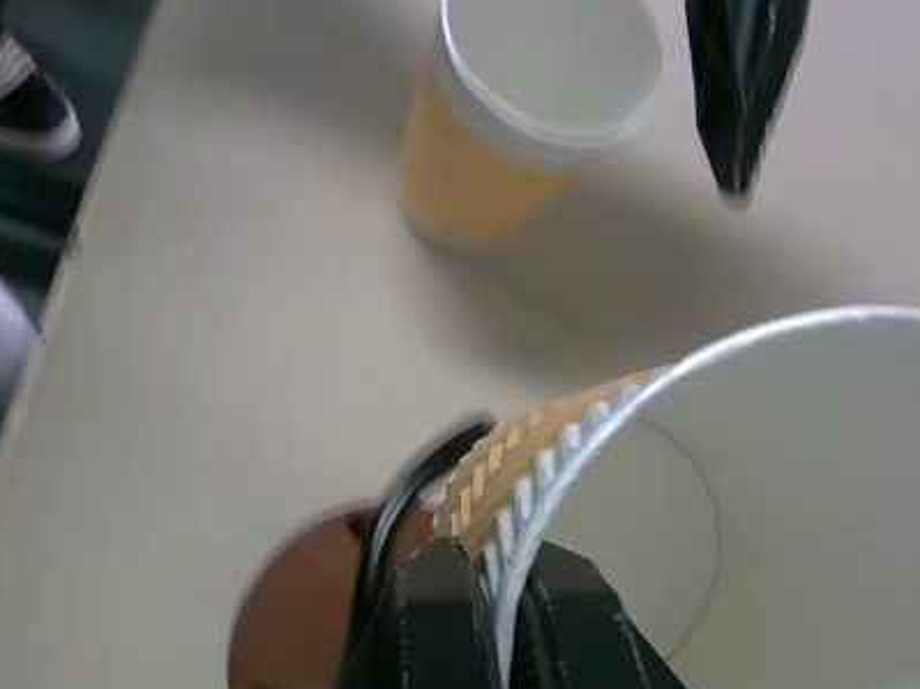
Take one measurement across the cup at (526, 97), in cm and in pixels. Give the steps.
True span ≈ 6.6 cm
Opposite edges: (428, 71), (635, 126)
Apparent span = √((635 − 428)² + (126 − 71)²) = 214 px
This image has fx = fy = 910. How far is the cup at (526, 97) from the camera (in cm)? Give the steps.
Depth = focal length × true span / apparent span = 910 × 6.6 / 214 = 28.1 cm
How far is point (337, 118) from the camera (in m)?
0.344
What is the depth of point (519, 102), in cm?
32.2
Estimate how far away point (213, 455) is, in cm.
29.8
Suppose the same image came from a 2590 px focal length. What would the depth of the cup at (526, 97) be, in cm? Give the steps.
Depth = focal length × true span / apparent span = 2590 × 6.6 / 214 = 79.9 cm
